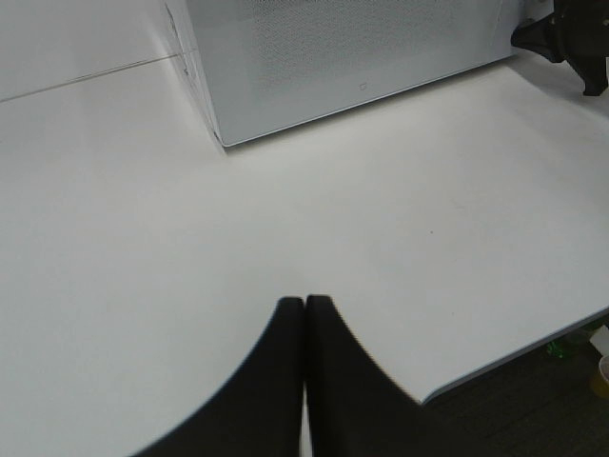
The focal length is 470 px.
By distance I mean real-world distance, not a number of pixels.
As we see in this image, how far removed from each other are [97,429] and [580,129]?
0.55 meters

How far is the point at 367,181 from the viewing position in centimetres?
49.0

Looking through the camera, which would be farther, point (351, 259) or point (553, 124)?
point (553, 124)

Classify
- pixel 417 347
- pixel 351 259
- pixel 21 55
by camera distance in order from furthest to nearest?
pixel 21 55
pixel 351 259
pixel 417 347

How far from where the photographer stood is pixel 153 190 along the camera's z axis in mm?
503

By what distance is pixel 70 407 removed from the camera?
14.07 inches

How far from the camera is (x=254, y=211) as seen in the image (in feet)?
1.55

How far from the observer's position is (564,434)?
40.49 inches

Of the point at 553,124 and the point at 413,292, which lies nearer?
the point at 413,292

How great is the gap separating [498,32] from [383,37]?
0.529 ft

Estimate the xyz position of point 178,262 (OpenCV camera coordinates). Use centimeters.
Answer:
(-11.6, 5.1, 43.9)

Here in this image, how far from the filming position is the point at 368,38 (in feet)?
1.60

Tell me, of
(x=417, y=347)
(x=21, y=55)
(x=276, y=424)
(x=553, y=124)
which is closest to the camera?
(x=276, y=424)

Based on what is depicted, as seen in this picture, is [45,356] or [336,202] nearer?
[45,356]

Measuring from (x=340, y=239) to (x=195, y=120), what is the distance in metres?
0.25

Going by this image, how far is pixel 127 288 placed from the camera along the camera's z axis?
424mm

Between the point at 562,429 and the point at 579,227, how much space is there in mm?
825

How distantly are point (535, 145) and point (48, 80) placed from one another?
0.63 m

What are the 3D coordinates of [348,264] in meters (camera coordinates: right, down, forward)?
(0.042, 0.051, 0.424)

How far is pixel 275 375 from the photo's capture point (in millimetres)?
80

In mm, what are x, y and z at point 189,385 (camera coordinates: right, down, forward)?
(-87, 136, 363)

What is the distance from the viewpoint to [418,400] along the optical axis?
0.34 m

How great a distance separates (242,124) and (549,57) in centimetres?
34.8
